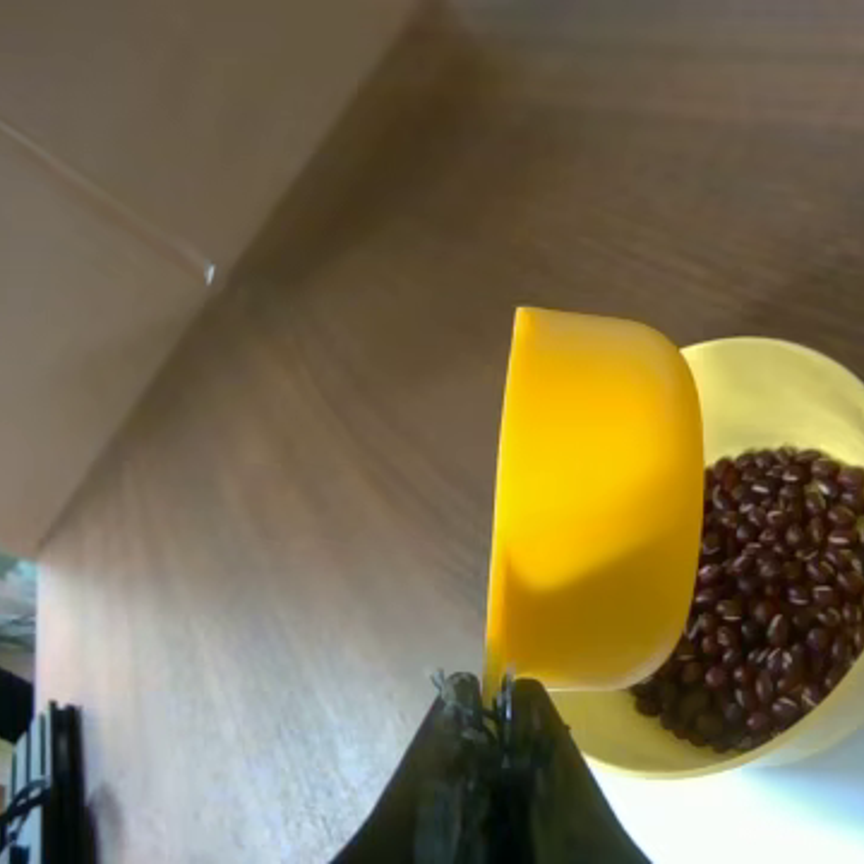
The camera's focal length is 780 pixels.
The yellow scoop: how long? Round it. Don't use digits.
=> Six centimetres
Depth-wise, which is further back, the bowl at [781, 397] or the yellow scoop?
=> The bowl
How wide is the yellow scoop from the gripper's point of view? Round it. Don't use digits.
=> Three centimetres
